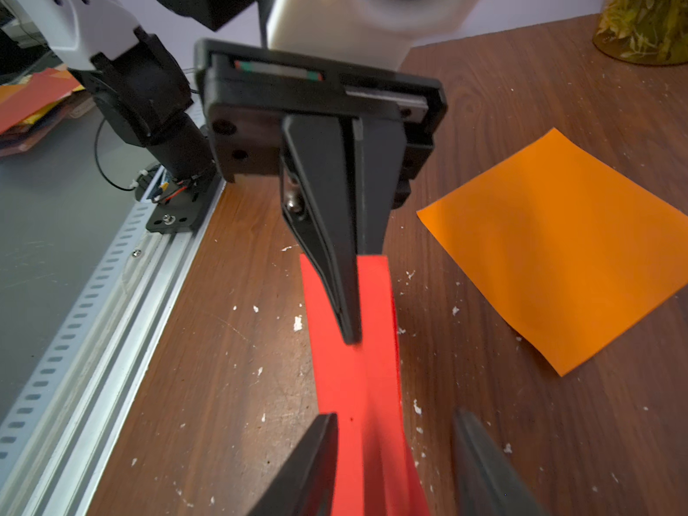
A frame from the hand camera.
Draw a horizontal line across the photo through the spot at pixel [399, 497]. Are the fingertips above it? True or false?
True.

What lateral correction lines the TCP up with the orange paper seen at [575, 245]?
0.175 metres right or so.

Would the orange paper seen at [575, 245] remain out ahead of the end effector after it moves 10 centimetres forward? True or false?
True

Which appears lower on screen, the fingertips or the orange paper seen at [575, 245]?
In the shot, the fingertips appear lower than the orange paper seen at [575, 245].

